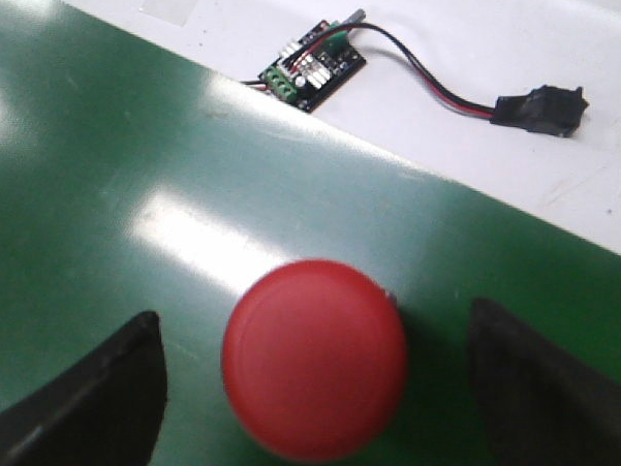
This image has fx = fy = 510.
Q1. Which is closer to the end-of-arm tool, the red cap seen at 315,358 or the small circuit board seen at 313,65?
A1. red cap

